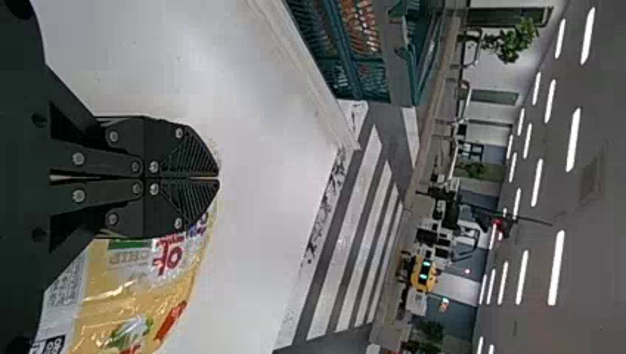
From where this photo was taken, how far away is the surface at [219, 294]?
~0.40 m
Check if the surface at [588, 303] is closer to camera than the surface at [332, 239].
nope
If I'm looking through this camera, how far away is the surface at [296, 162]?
~0.51 m
